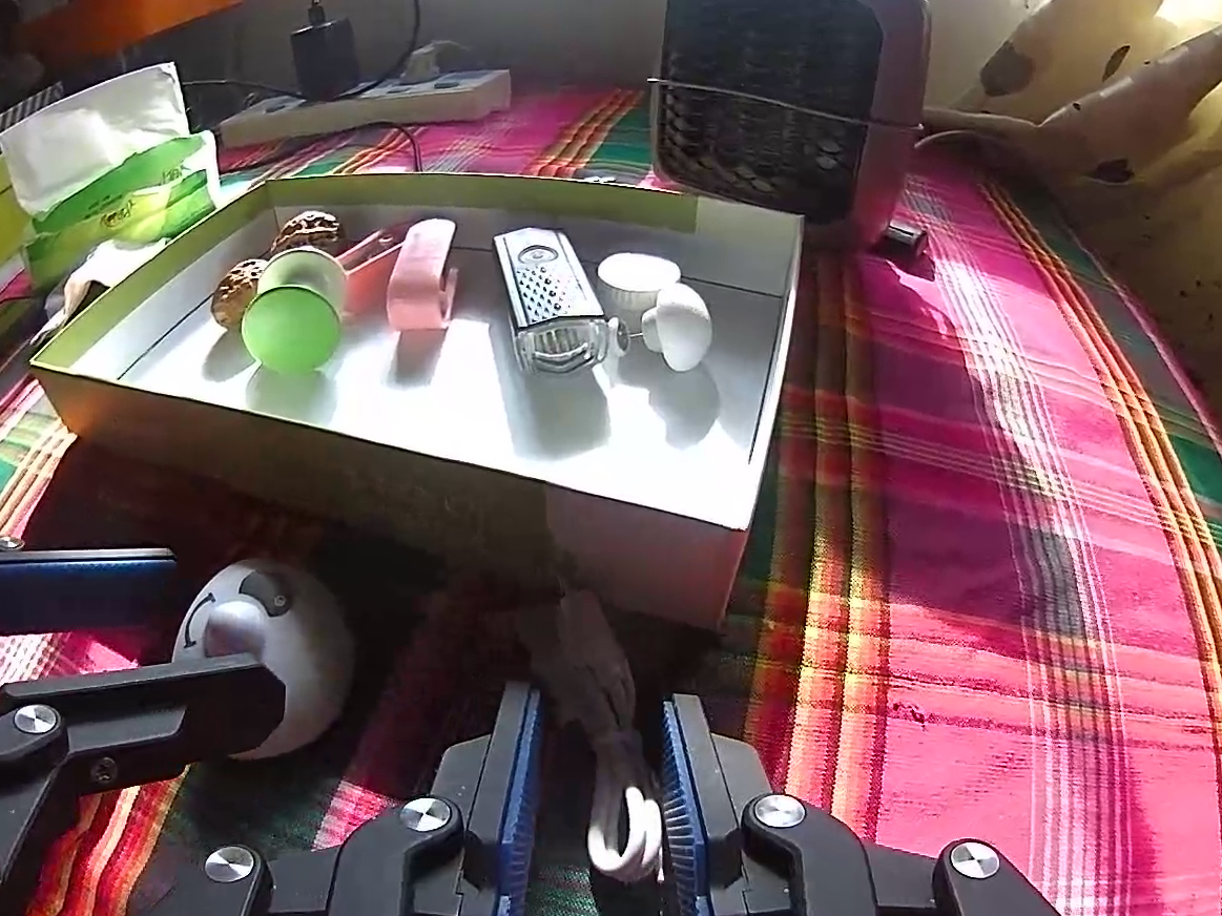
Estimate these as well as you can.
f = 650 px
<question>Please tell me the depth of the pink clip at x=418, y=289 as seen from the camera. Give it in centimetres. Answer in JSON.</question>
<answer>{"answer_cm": 19.4}</answer>
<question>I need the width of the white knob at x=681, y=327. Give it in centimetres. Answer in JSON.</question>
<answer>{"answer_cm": 2.0}</answer>
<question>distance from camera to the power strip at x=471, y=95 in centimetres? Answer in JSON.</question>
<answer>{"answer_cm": 37.8}</answer>
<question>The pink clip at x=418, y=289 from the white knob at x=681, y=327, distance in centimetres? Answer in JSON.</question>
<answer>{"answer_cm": 8.5}</answer>
